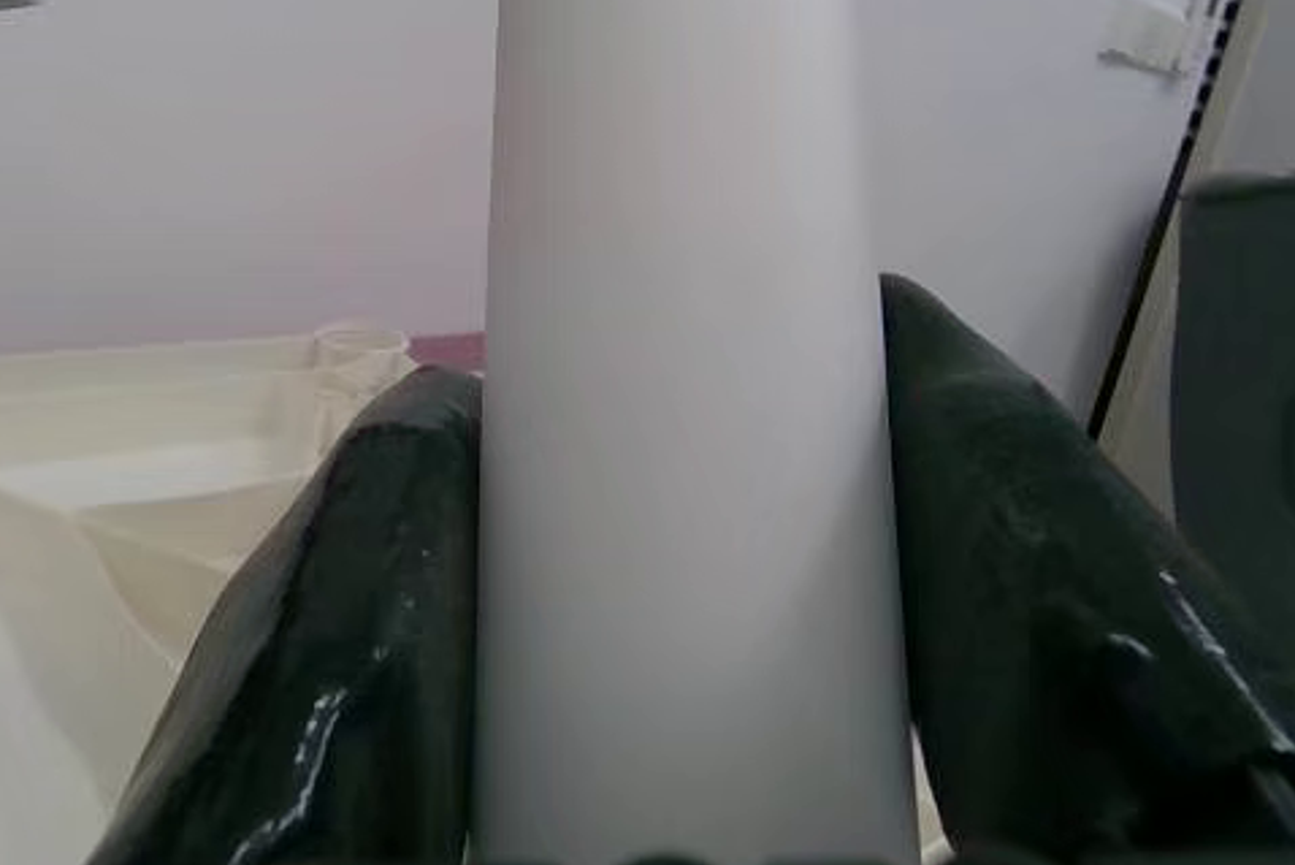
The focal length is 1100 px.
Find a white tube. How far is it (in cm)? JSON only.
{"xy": [692, 695], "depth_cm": 6.9}
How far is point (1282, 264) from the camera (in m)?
0.843
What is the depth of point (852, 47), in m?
0.088
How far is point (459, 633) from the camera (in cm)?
7.1
